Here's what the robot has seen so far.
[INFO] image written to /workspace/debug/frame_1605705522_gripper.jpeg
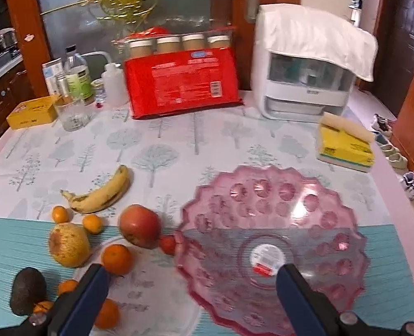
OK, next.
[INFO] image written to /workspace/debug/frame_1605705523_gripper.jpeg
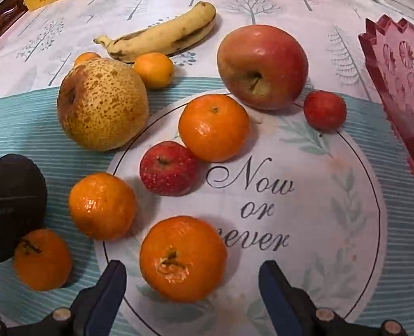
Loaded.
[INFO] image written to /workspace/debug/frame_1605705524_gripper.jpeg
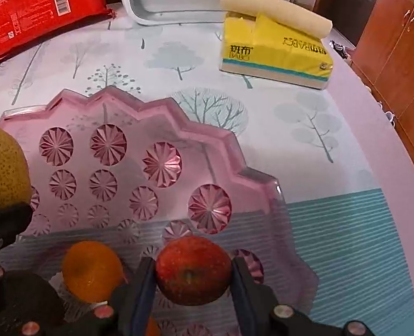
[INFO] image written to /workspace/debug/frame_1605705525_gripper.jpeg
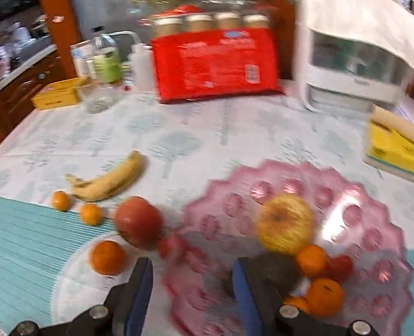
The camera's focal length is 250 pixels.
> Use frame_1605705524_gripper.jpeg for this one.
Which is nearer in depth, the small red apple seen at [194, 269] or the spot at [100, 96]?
the small red apple seen at [194, 269]
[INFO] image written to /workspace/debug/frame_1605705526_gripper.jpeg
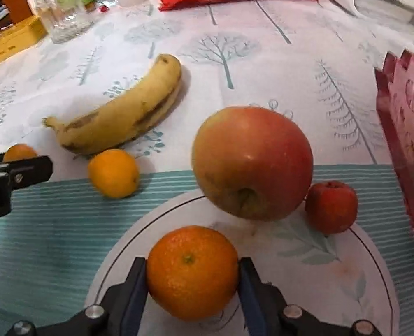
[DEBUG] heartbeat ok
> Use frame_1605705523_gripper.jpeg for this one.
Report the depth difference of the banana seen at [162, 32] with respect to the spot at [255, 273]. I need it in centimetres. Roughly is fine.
approximately 8 centimetres
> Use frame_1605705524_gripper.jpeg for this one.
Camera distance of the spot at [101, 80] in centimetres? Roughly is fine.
approximately 28 centimetres
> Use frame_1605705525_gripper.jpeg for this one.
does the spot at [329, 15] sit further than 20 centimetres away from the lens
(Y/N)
Y
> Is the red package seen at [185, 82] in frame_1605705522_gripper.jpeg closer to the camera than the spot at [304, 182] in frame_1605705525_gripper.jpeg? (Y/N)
N
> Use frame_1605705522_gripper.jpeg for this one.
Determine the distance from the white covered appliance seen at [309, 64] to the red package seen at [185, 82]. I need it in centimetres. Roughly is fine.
approximately 31 centimetres
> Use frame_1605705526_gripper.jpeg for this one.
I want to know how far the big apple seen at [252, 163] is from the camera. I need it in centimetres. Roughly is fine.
approximately 11 centimetres
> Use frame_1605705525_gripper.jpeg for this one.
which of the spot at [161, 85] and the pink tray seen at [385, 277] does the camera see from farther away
the spot at [161, 85]
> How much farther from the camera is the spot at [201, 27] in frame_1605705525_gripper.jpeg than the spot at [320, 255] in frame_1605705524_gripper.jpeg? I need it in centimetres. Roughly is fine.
33 centimetres
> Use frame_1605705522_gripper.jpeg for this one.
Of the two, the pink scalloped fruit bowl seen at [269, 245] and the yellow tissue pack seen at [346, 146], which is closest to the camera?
the pink scalloped fruit bowl
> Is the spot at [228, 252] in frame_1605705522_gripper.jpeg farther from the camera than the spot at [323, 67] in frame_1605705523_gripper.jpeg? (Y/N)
Y
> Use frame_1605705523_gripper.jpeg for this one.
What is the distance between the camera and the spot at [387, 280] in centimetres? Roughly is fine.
approximately 12 centimetres
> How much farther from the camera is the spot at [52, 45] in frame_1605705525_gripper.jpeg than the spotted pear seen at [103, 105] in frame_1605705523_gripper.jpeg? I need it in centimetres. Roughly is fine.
133 centimetres
